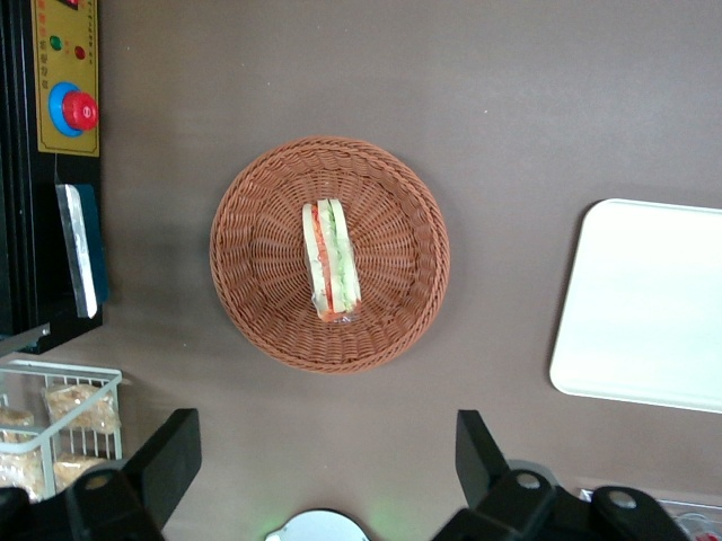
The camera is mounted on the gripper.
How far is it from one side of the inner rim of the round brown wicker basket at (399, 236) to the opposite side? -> 27cm
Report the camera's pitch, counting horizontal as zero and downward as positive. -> 75°
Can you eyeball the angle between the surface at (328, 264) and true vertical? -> 49°
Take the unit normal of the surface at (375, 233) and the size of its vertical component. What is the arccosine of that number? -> 2°
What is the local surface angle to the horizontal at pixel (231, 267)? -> 60°
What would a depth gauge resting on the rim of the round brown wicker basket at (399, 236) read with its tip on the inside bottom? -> 4cm
